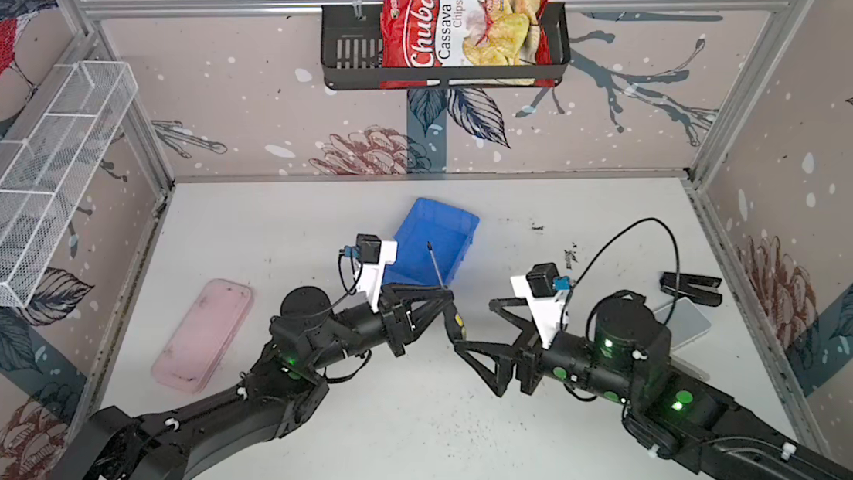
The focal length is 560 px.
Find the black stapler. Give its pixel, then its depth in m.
(696, 288), 1.021 m
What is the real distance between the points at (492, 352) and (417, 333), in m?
0.115
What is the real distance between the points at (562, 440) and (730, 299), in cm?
45.1
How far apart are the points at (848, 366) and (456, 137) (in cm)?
77.9
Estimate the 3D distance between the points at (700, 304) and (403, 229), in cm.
55.8
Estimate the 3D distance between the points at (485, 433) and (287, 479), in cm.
31.2
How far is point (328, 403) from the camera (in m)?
0.911
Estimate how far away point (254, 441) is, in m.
0.588
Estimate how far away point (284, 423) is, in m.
0.625
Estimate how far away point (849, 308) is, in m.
0.858
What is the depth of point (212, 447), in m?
0.516
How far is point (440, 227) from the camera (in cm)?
113.5
